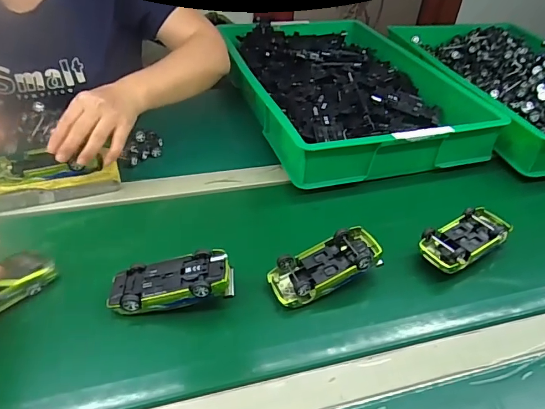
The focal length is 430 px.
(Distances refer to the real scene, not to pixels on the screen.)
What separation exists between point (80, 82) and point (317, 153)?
43.8cm

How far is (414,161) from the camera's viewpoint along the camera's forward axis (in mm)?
677

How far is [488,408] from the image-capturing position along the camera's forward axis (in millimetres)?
403

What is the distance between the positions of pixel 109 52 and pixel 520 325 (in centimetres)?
74.4

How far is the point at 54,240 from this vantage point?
2.136ft

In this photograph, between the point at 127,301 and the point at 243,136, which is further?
the point at 243,136

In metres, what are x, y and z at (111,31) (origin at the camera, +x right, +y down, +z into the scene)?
(-0.279, -0.299, 0.746)

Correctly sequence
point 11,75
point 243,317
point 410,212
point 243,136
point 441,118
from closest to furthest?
point 243,317
point 410,212
point 11,75
point 441,118
point 243,136

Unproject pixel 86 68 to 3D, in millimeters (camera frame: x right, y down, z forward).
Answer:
(-321, -234, 744)

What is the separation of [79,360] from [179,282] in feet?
0.83

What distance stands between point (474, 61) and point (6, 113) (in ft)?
3.19

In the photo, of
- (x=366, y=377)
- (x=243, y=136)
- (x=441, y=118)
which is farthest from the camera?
(x=243, y=136)

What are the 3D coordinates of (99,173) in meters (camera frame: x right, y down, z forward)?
(-0.239, -0.043, 0.597)

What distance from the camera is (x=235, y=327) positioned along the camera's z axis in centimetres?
49.7

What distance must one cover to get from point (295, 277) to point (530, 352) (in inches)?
10.17

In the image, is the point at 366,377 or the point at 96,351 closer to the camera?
the point at 366,377

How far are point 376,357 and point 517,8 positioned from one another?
144.1 centimetres

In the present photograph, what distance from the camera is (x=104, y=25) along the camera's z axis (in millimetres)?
735

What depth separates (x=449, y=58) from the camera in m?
1.06

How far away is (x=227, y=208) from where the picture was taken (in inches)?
27.84

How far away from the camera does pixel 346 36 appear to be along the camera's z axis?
1.07 meters

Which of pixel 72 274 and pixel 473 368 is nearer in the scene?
pixel 473 368

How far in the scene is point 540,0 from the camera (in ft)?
4.37
